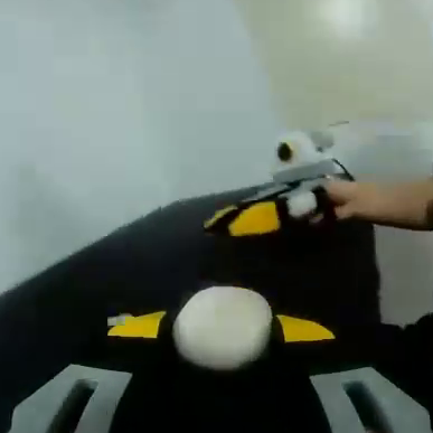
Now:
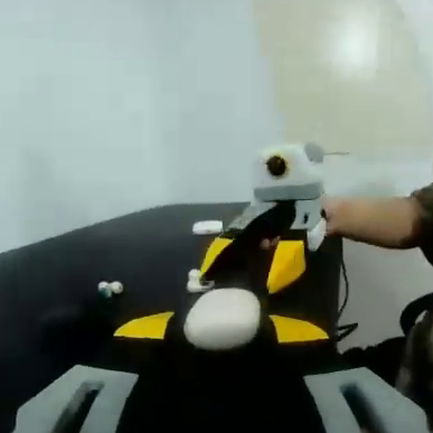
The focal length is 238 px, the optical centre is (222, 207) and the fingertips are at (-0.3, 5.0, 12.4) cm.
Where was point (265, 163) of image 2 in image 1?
[276, 150]
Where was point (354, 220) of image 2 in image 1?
[372, 204]
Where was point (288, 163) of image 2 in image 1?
[293, 151]
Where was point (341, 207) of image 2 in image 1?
[356, 190]
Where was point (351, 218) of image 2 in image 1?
[369, 201]
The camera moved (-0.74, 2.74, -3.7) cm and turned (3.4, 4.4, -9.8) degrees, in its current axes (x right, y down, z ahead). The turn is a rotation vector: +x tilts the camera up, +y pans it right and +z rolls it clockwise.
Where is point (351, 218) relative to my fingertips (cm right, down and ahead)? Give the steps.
In image 1: (369, 201)
Lens distortion: too large to triangulate
Depth ≈ 30.6 cm
Right of the camera ≈ 18.6 cm
Down from the camera ≈ 1.6 cm
From the fingertips = (right, down, depth) - fingertips = (18.6, 1.6, 30.6) - (-0.3, 5.0, 12.4) = (18.9, -3.4, 18.2) cm
If I closed now, would that point be between the fingertips? no
